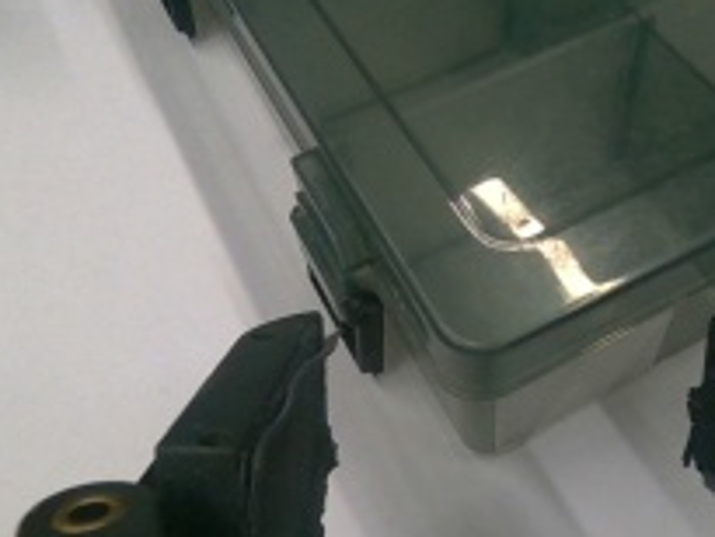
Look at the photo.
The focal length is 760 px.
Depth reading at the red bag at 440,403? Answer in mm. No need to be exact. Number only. Not found.
Give the pixel coordinates of a latch. 360,322
